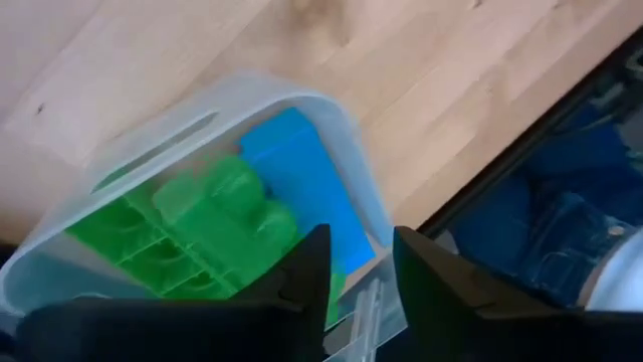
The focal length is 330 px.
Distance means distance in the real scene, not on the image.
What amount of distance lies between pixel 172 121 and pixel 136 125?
0.064 feet

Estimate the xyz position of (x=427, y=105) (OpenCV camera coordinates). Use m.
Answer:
(0.080, -0.062, 0.252)

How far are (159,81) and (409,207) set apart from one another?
231mm

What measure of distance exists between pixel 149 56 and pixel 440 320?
0.571 ft

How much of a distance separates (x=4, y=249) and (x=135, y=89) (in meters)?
0.123

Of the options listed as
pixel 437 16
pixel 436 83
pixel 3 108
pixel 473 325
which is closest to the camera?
pixel 473 325

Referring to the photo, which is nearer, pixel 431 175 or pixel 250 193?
pixel 250 193

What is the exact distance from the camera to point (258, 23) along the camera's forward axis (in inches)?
6.86

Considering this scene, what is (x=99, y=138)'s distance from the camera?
0.569 ft

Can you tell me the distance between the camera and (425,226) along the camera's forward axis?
31.6cm

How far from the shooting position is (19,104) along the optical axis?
15.3 cm

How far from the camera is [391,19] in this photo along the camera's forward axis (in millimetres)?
204

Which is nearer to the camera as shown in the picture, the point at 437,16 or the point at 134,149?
the point at 134,149

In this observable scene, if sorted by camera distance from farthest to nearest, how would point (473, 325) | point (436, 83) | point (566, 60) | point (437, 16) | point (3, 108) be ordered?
1. point (566, 60)
2. point (436, 83)
3. point (437, 16)
4. point (3, 108)
5. point (473, 325)

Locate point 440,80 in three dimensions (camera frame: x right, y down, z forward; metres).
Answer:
(0.088, -0.078, 0.245)

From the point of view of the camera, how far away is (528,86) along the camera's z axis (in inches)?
11.25

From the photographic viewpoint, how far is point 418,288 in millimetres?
81

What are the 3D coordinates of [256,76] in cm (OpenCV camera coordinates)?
(-3.9, -6.2, 18.8)

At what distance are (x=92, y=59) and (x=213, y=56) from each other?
56 mm

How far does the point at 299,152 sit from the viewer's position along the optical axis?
0.196 meters

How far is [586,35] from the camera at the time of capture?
11.11 inches

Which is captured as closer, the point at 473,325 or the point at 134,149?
the point at 473,325

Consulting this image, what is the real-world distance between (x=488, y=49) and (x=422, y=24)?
0.220 feet
